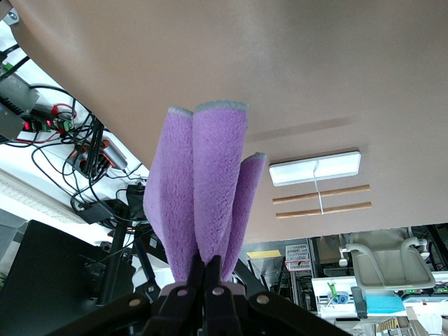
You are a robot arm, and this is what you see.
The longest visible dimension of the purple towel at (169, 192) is 94 millimeters.
